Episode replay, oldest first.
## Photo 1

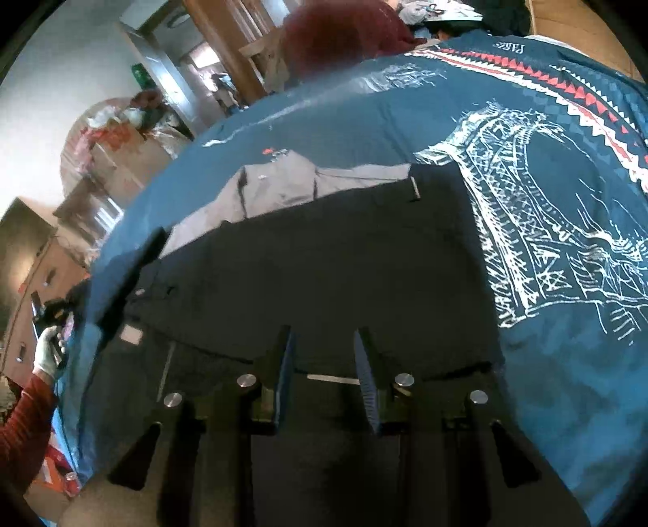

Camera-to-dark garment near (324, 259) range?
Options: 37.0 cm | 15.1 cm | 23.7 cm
23.7 cm
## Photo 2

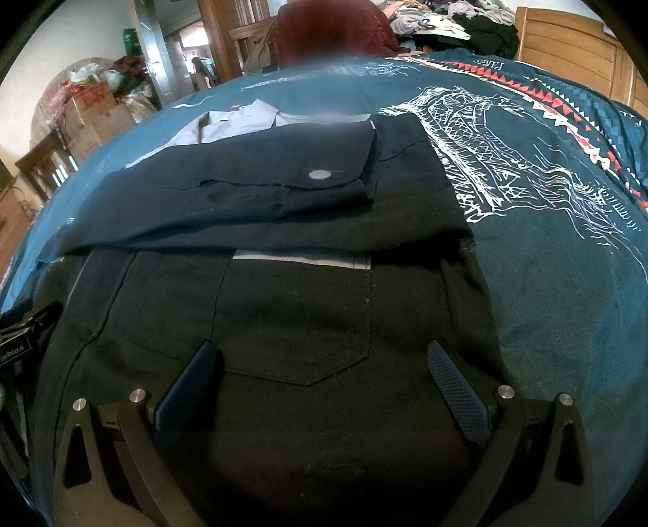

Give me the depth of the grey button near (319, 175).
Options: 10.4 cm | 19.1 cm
19.1 cm
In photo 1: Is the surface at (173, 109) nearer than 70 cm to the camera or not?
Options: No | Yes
No
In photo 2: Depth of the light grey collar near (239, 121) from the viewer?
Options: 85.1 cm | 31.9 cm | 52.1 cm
31.9 cm
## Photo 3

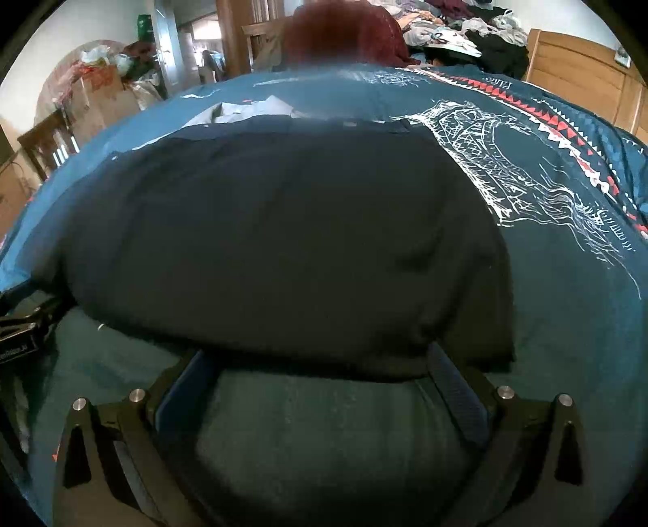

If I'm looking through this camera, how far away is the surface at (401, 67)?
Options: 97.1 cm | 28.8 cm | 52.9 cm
97.1 cm
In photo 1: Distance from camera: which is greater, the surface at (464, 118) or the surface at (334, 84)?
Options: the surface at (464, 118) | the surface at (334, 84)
the surface at (334, 84)
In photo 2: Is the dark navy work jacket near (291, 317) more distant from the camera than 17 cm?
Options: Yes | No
No
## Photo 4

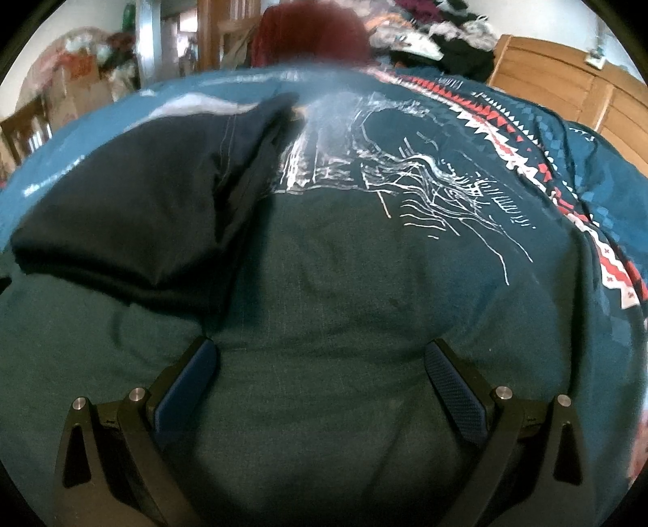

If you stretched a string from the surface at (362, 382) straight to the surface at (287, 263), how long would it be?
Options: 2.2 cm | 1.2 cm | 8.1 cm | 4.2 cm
8.1 cm
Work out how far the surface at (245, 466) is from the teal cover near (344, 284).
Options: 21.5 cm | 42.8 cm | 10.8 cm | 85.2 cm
10.8 cm
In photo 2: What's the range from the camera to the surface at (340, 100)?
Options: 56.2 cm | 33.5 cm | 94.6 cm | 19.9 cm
33.5 cm
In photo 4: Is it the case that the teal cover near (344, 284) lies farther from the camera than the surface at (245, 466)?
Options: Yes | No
Yes
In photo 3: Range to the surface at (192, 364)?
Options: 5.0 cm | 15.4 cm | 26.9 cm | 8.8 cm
8.8 cm
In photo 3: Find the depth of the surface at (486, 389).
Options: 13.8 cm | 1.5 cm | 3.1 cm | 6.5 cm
6.5 cm
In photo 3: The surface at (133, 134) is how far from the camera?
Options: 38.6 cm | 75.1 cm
38.6 cm
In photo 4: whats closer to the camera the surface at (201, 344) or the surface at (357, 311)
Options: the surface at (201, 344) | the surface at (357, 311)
the surface at (201, 344)
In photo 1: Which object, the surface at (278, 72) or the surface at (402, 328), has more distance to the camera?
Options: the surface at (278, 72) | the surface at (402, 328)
the surface at (278, 72)
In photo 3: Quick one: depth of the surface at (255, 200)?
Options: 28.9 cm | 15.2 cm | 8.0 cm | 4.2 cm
15.2 cm
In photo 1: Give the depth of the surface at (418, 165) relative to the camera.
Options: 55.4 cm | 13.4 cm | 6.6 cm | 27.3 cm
27.3 cm
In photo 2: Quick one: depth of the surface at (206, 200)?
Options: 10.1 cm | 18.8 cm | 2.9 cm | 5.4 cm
18.8 cm
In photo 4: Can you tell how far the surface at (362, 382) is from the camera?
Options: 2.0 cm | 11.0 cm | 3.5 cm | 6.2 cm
11.0 cm
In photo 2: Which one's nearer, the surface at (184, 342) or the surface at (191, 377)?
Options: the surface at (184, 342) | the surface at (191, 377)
the surface at (191, 377)
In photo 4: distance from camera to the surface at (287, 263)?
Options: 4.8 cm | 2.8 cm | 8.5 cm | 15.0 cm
15.0 cm
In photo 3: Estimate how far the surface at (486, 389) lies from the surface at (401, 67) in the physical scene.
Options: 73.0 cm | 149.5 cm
149.5 cm
